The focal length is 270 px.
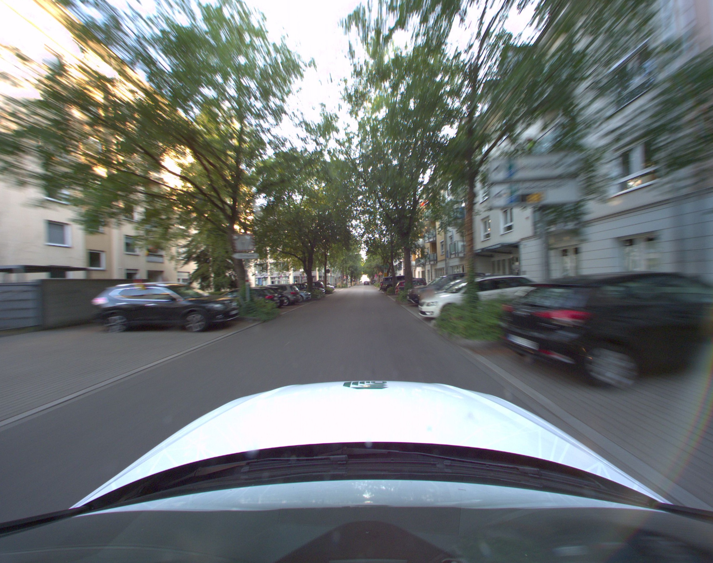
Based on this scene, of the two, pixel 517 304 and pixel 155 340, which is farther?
pixel 155 340

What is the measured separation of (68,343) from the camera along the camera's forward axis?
7440 millimetres

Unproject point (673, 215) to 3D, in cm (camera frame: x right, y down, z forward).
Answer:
(878, -178, 750)

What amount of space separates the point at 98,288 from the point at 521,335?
15249 millimetres

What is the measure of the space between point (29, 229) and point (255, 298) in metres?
15.4

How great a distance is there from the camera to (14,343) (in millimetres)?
7313

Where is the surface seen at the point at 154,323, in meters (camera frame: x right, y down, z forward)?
(-7.06, 1.48, 9.11)

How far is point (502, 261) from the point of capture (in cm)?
1985

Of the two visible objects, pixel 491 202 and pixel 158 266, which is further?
pixel 158 266

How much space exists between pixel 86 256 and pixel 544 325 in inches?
1060

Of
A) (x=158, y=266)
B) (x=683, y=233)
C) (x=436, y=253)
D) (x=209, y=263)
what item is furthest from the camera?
(x=436, y=253)

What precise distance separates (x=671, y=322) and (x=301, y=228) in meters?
19.3

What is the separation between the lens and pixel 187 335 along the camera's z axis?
8485 mm

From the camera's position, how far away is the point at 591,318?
358 cm

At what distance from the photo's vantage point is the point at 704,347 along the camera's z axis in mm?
3593

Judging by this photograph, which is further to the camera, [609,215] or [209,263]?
[209,263]

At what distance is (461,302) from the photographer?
781cm

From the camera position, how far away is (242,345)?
6871 mm

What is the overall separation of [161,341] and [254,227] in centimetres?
985

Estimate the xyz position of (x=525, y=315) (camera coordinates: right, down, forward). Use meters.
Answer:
(2.56, 0.55, 4.16)

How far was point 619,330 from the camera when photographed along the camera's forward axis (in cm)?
353

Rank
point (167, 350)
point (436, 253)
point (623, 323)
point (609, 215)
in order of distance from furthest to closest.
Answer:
1. point (436, 253)
2. point (609, 215)
3. point (167, 350)
4. point (623, 323)

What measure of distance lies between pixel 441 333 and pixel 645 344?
4087 mm
